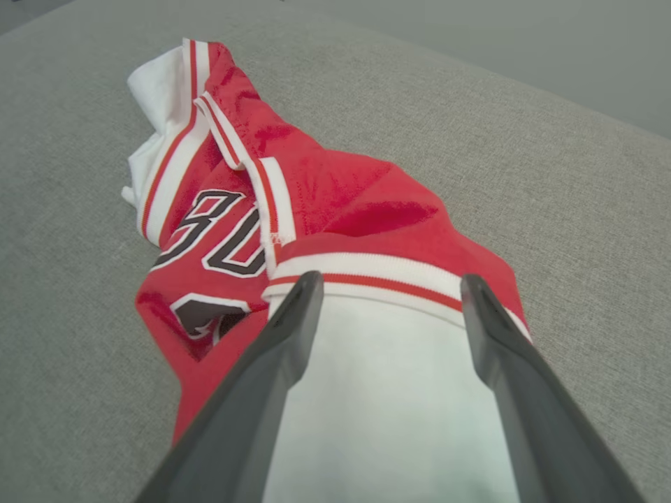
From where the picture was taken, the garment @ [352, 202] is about 0.150 m away.
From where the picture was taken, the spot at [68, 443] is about 0.183 m away.
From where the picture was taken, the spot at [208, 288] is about 0.150 m away.
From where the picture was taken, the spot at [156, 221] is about 0.209 m away.
